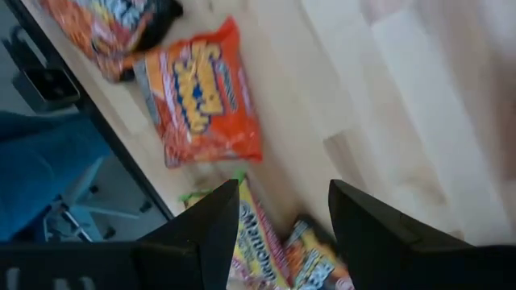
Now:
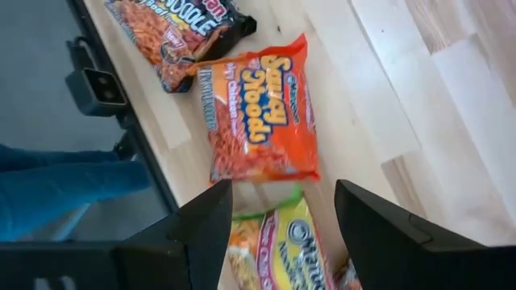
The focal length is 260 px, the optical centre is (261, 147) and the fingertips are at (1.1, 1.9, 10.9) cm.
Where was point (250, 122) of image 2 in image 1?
[188, 113]
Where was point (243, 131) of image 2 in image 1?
[183, 123]
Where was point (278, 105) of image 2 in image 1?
[212, 95]
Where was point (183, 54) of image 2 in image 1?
[115, 48]
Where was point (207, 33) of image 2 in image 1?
[132, 25]
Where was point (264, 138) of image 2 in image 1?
[203, 127]
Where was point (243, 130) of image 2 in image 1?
[183, 122]
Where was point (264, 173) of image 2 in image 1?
[210, 159]
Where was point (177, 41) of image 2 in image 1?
[106, 35]
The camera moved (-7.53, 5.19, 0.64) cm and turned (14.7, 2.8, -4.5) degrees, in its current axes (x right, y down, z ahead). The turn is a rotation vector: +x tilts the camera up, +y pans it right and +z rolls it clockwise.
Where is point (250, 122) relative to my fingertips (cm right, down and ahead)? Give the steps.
Same point in image 1: (188, 113)
Lens distortion: small
Without the rotation = (188, 113) rotated by (-14.7, -2.8, 4.5) degrees = (175, 174)
Disparity in x = 175 − 250 = -75 px
Pixels from centre = 175 − 261 = -86 px
Depth = (focal length × move right − pixels from centre × move ahead) ÷ disparity = (260 × (-7.53) − (-86) × 0.64) ÷ (-75) = (-1957.8 − (-55.04)) ÷ (-75) = -1902.76 ÷ (-75) = 25.4 cm
Right of the camera = (x − centre x) × depth ÷ focal length = (250 − 261) × 25.4 ÷ 260 = -1.1 cm
Down from the camera = (y − centre y) × depth ÷ focal length = (122 − 147) × 25.4 ÷ 260 = -2.4 cm
Offset = (right, down, depth) − fingertips = (-1.1, -2.4, 25.4) − (1.1, 1.9, 10.9) = (-2.2, -4.3, 14.5) cm
Would the fingertips close on that exact spot? no
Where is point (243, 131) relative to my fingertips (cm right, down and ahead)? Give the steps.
Same point in image 1: (183, 123)
Lens distortion: small
Without the rotation = (183, 123) rotated by (-14.7, -2.8, 4.5) degrees = (168, 184)
Disparity in x = 168 − 243 = -75 px
Pixels from centre = 168 − 261 = -93 px
Depth = (focal length × move right − pixels from centre × move ahead) ÷ disparity = (260 × (-7.53) − (-93) × 0.64) ÷ (-75) = (-1957.8 − (-59.52)) ÷ (-75) = -1898.28 ÷ (-75) = 25.3 cm
Right of the camera = (x − centre x) × depth ÷ focal length = (243 − 261) × 25.3 ÷ 260 = -1.8 cm
Down from the camera = (y − centre y) × depth ÷ focal length = (131 − 147) × 25.3 ÷ 260 = -1.6 cm
Offset = (right, down, depth) − fingertips = (-1.8, -1.6, 25.3) − (1.1, 1.9, 10.9) = (-2.9, -3.5, 14.4) cm
Would the fingertips close on that exact spot? no
